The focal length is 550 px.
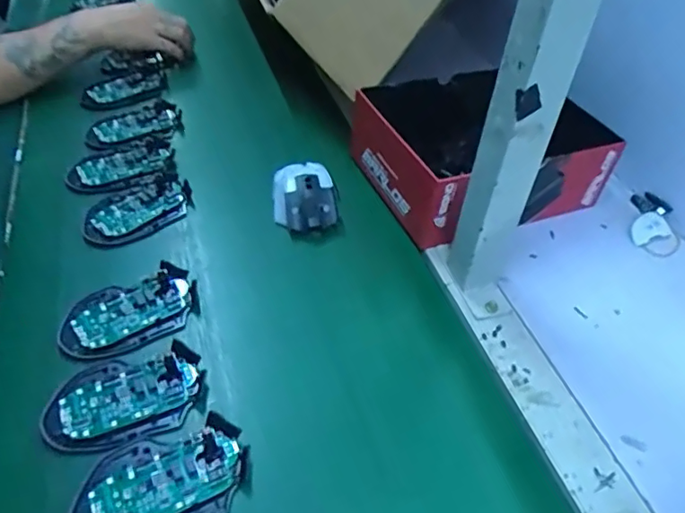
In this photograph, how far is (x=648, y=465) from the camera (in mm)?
418

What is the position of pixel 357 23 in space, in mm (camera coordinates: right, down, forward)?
(23, -348, 816)

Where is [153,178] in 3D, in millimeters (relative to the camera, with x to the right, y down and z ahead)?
(-218, -91, 627)

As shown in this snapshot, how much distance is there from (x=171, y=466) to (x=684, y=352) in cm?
45.4

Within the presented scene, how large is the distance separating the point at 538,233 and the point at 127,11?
68.0cm

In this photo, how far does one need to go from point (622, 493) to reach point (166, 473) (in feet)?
1.083

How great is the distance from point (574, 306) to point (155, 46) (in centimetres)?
72.1

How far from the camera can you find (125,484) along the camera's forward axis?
373 millimetres

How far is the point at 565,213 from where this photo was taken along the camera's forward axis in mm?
626

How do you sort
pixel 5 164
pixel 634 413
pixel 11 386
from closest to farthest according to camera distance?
pixel 634 413 < pixel 11 386 < pixel 5 164

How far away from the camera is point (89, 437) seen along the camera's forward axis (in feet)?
1.315

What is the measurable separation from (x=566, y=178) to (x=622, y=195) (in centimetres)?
11.5

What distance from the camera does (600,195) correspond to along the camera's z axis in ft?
2.117

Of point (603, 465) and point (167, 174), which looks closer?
point (603, 465)

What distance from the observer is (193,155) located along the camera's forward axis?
2.317ft

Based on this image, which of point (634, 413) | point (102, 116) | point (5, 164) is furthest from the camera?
point (102, 116)

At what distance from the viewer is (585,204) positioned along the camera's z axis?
633 millimetres

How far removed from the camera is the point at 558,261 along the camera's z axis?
57.6 cm

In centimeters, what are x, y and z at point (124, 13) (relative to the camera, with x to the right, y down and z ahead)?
(-32.7, -36.6, 81.7)

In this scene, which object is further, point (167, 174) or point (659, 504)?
point (167, 174)

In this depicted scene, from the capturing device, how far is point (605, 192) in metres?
0.648

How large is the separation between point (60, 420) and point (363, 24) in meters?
0.682

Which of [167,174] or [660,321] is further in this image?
[167,174]
